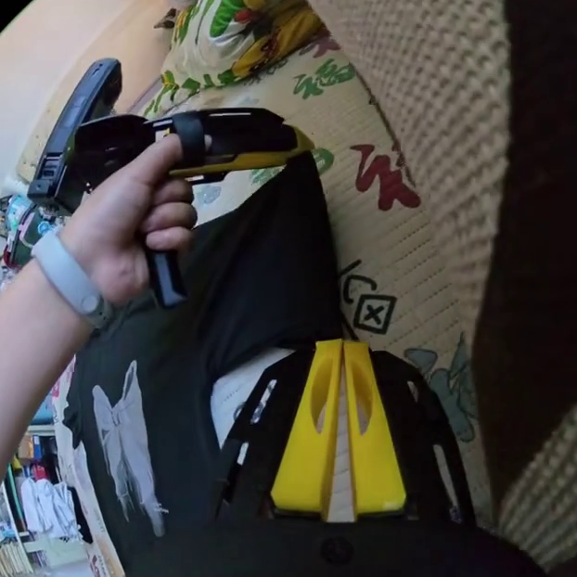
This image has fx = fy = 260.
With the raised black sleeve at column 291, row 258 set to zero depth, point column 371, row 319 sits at -0.03 m.
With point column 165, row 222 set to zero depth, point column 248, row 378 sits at 0.04 m.
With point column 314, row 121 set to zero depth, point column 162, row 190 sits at -0.13 m.
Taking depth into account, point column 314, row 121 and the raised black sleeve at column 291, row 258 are 0.20 m apart.
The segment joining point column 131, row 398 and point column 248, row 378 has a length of 0.22 m.
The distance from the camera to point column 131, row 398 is 0.32 m.
